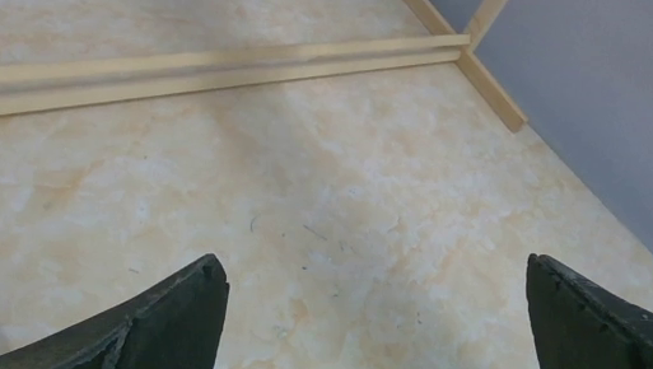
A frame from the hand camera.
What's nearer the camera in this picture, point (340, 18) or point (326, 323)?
point (326, 323)
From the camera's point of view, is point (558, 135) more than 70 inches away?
no
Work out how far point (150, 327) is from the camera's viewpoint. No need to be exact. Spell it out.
four inches
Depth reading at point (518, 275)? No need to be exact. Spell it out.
twenty-one inches
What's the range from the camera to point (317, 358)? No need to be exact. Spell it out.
seventeen inches
